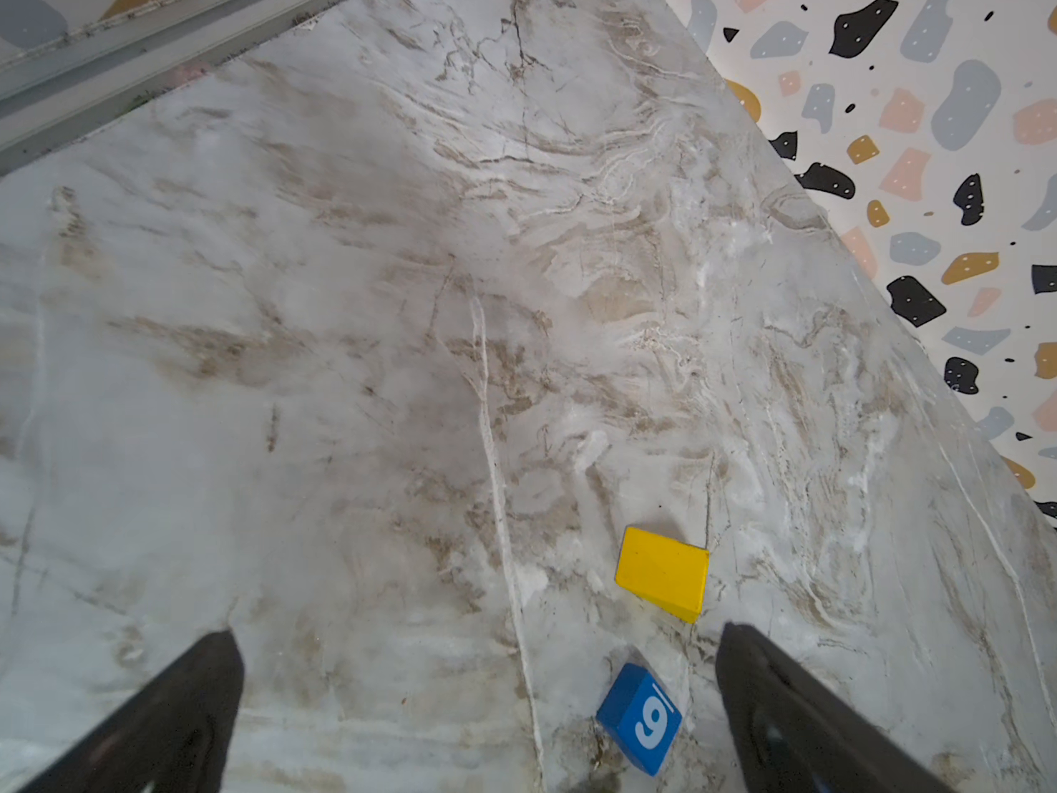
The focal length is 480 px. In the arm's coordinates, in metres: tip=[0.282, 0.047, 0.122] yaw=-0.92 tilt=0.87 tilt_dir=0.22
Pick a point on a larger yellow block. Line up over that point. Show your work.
Larger yellow block: pixel (660, 570)
Where the gripper would land: (348, 607)
Error right in the picture ≈ 0.153 m
Error up in the picture ≈ 0.009 m
Picture right, in the arm's axes = (cos(yaw), sin(yaw)) = (cos(-0.92), sin(-0.92)) = (0.606, -0.796)
Picture up, in the arm's axes = (-sin(yaw), cos(yaw)) = (0.796, 0.606)
Move = error right * picture right + error up * picture up = 0.153 * (0.606, -0.796) + 0.009 * (0.796, 0.606) = (0.100, -0.116) m
Goal = tip + move = (0.282, 0.047) + (0.100, -0.116) = (0.382, -0.069) m
Length of the move = sqrt(0.100^2 + (-0.116)^2) = 0.153 m
Lined up already (within 0.02 m)? 0.153 >= 0.02, so no
